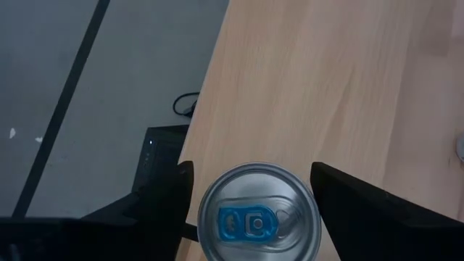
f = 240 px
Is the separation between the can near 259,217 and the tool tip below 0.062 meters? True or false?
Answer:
True.
